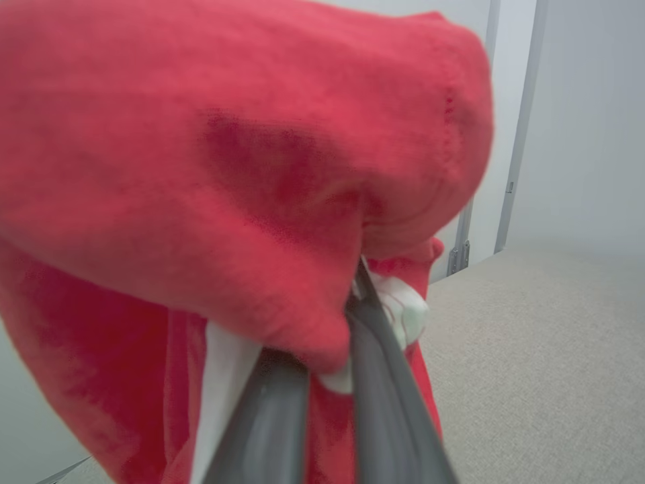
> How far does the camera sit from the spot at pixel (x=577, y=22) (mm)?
Maybe 653 mm.
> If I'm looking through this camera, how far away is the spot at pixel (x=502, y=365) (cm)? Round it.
40 cm.
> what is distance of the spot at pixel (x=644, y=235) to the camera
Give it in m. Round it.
Its depth is about 0.63 m.
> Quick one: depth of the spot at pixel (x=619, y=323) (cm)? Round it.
The spot at pixel (x=619, y=323) sits about 46 cm away.
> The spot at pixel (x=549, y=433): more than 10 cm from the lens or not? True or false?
true
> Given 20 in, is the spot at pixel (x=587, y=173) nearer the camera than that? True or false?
false
